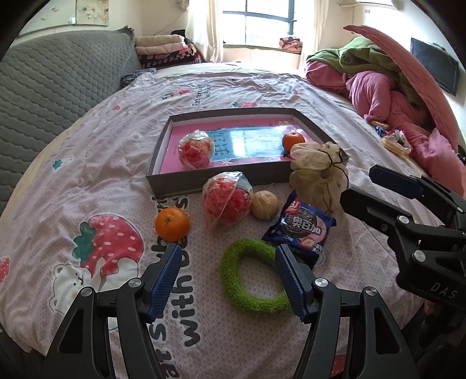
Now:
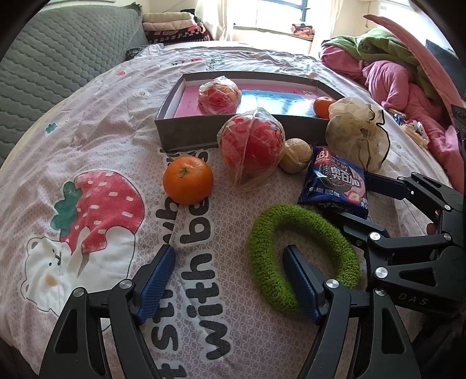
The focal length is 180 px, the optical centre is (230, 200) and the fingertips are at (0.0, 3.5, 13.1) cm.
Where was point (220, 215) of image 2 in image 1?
[195, 249]
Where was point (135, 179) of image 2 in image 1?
[135, 223]
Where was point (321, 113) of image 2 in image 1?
[288, 149]
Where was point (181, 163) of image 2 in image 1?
[165, 214]
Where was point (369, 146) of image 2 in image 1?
[329, 188]
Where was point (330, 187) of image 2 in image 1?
[287, 233]
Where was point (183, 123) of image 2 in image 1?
[168, 178]
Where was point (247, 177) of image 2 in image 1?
[217, 225]
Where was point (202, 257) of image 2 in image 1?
[185, 277]
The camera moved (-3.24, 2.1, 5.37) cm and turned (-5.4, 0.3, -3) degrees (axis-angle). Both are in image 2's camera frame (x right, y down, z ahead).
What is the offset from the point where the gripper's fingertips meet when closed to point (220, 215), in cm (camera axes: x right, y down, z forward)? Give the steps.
Same point in image 1: (195, 249)
Lens distortion: too large to triangulate
Estimated depth ≈ 13.1 cm
Right of the camera = (x - centre x) · depth / focal length = (220 - 230) · 13.1 / 180 = -0.7 cm
Down from the camera = (y - centre y) · depth / focal length = (215 - 200) · 13.1 / 180 = 1.1 cm
Offset = (right, down, depth) - fingertips = (-0.7, 1.1, 13.1) - (0.0, 3.5, 13.1) = (-0.7, -2.4, 0.0) cm
Between the fingers? no
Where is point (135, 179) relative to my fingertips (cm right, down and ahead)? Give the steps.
Same point in image 1: (135, 223)
Lens distortion: too large to triangulate
Estimated depth ≈ 14.0 cm
Right of the camera ≈ -8.2 cm
Down from the camera ≈ -1.8 cm
Offset = (right, down, depth) - fingertips = (-8.2, -1.8, 14.0) - (0.0, 3.5, 13.1) = (-8.2, -5.3, 0.9) cm
Between the fingers? no
